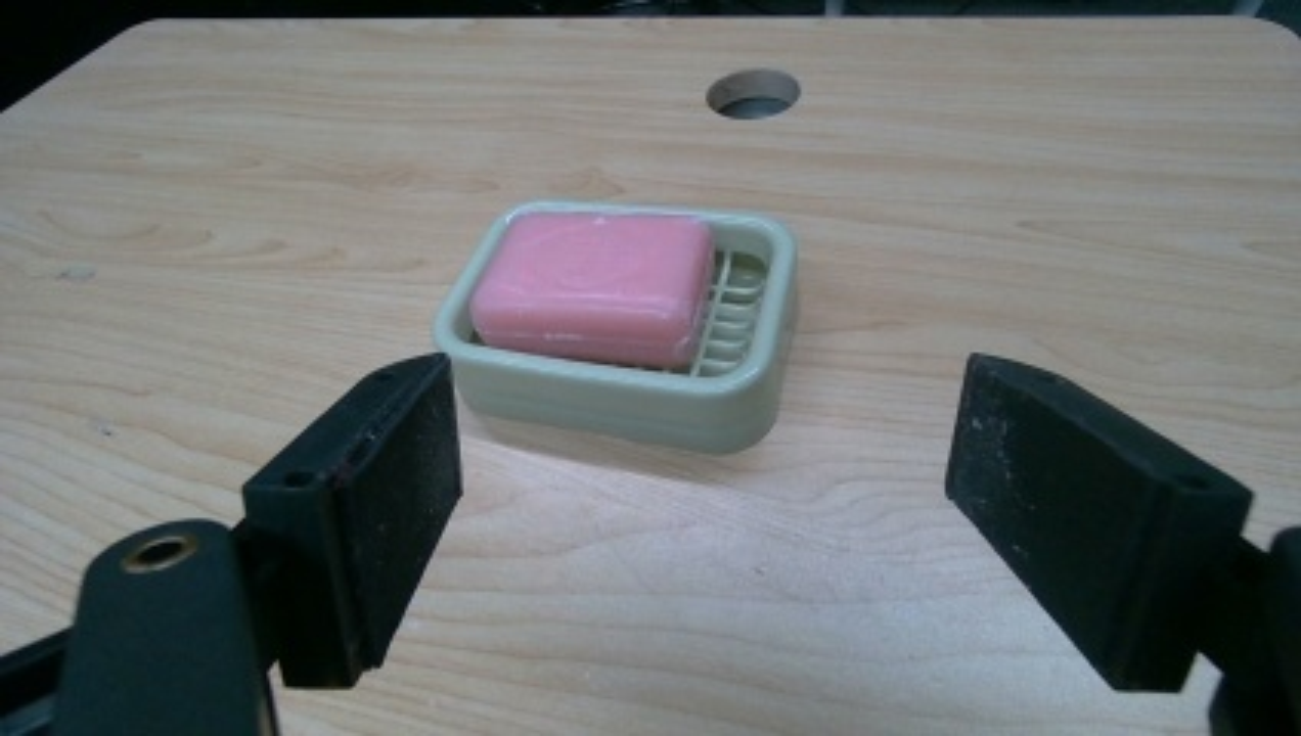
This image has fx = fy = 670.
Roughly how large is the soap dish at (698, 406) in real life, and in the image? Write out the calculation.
Physical size ≈ 12.1 cm
Edges: (456, 286), (786, 343)
Size in the image = √((786 - 456)² + (343 - 286)²) = 335 px
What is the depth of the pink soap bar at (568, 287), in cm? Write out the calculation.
Physical size ≈ 7.7 cm
Edges: (480, 284), (707, 292)
Size in the image = √((707 - 480)² + (292 - 284)²) = 227 px
Depth = focal length × physical size / size in the image = 670 × 7.7 / 227 = 22.7 cm
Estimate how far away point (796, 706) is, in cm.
17.5
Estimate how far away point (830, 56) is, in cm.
36.6
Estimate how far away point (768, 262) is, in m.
0.244
